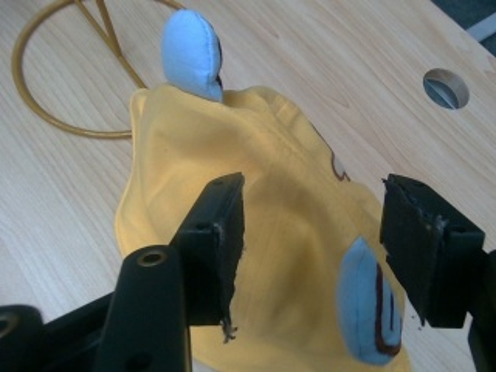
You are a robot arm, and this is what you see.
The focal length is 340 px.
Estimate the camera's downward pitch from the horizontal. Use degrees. Approximately 68 deg
